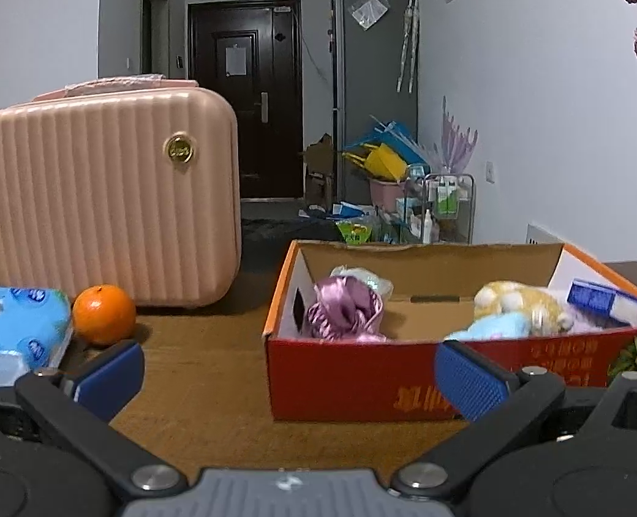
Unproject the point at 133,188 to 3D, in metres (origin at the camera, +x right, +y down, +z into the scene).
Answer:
(-0.184, -0.069, 0.428)

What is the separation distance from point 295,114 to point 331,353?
15.010 ft

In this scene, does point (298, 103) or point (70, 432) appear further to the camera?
point (298, 103)

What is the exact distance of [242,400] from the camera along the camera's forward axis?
34.1 cm

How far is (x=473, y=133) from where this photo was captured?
6.639 feet

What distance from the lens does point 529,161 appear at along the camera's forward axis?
59.33 inches

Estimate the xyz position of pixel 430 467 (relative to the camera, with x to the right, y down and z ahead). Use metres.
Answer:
(0.018, 0.033, 0.065)

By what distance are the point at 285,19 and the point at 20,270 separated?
4.543m

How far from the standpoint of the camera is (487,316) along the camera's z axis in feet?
1.270

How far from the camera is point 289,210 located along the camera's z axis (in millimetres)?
4503

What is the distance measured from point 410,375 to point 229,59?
4.686m

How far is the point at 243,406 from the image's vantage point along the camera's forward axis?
333mm

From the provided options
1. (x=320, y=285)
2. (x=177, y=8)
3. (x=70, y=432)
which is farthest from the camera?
(x=177, y=8)

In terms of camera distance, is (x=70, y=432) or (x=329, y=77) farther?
(x=329, y=77)

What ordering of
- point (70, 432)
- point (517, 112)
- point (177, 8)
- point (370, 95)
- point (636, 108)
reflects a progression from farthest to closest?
point (177, 8)
point (370, 95)
point (517, 112)
point (636, 108)
point (70, 432)

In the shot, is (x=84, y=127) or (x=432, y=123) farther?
(x=432, y=123)

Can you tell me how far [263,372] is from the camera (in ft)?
1.247

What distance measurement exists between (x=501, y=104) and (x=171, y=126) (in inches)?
64.20

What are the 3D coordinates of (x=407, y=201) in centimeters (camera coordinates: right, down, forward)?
(46.6, -29.3, 235.0)

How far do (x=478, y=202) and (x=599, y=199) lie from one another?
2.986ft

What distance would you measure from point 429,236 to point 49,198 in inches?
73.50

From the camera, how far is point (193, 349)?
41.2 centimetres

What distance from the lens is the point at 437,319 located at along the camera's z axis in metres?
0.480
